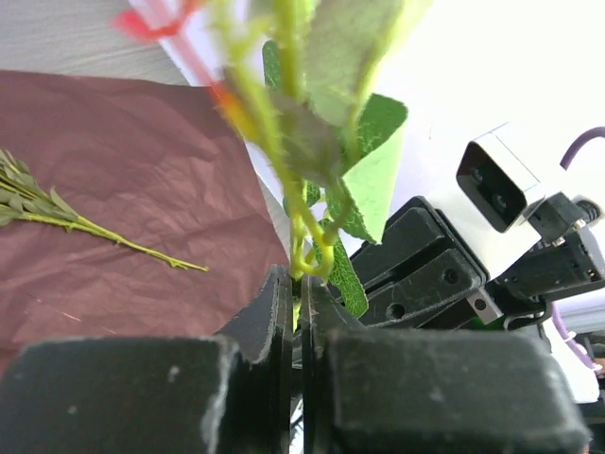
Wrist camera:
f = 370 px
the spot at (x=264, y=324) camera distance (inches) ... 3
nearest to cam (the spot at (x=142, y=271)|the spot at (x=117, y=76)) ... spot at (x=142, y=271)
the spot at (x=142, y=64) distance from viewpoint (inches) ... 25
point-to-point distance the spot at (x=117, y=76)–the spot at (x=142, y=138) (inches) ... 5
